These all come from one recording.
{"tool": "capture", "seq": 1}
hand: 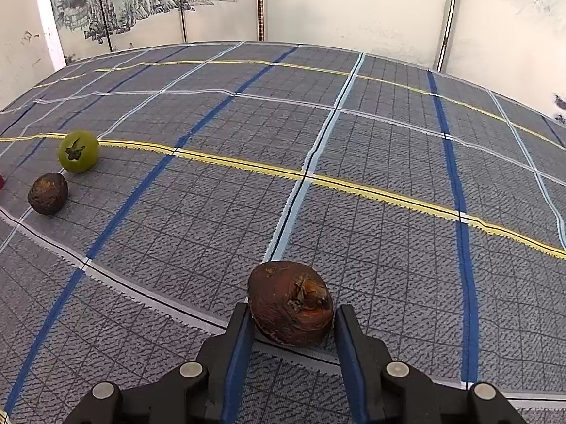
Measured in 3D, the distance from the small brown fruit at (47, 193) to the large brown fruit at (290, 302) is 193 millimeters.
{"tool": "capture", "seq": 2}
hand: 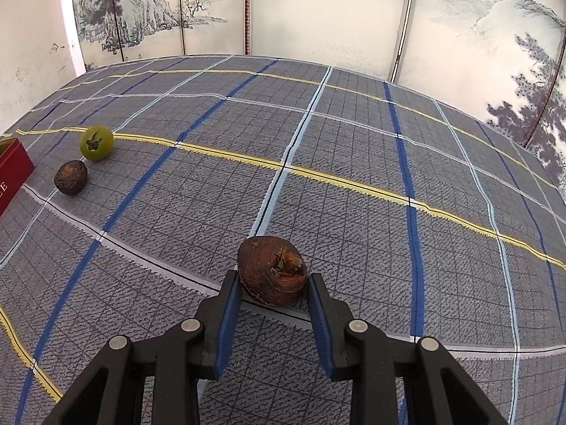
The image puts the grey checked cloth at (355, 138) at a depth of 230 millimeters.
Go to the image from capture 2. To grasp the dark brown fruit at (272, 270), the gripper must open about 33 millimeters.
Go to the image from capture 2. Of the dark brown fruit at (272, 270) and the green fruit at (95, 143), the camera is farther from the green fruit.
